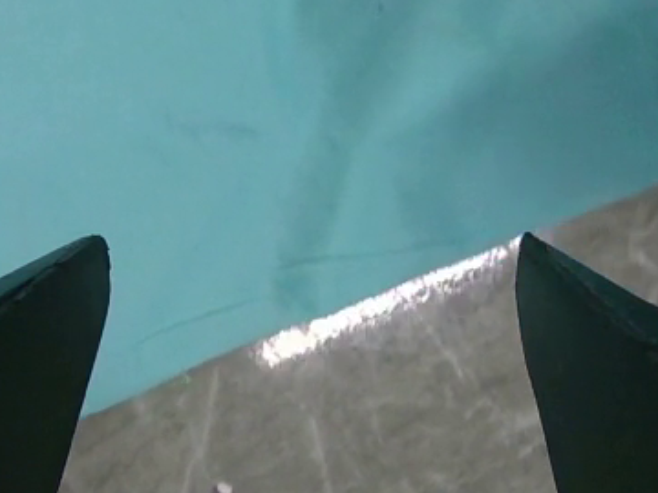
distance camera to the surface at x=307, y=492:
278 millimetres.
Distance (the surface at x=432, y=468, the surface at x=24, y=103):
196 millimetres.
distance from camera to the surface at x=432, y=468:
254 millimetres.
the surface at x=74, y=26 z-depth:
242 millimetres.
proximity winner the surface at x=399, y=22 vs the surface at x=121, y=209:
The surface at x=399, y=22.
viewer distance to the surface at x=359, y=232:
231 millimetres.
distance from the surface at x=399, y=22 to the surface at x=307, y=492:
175 millimetres.
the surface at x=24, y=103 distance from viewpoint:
262 millimetres.
